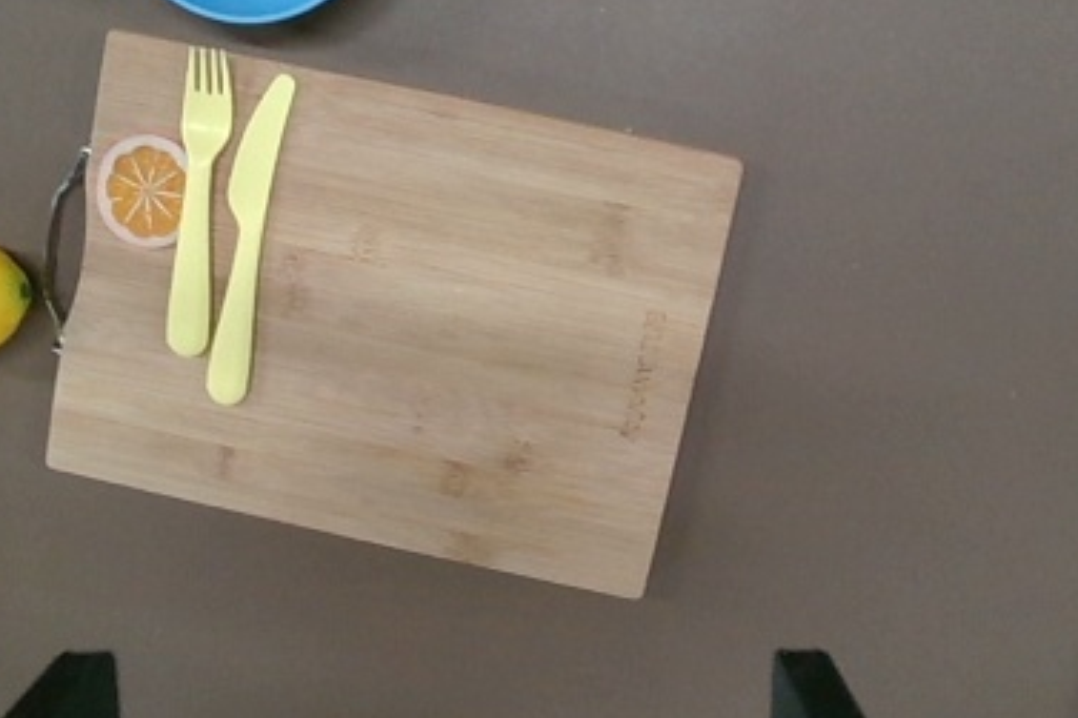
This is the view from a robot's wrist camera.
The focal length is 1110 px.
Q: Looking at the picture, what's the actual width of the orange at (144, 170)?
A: 0.044 m
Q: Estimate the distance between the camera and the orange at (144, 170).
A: 0.569 m
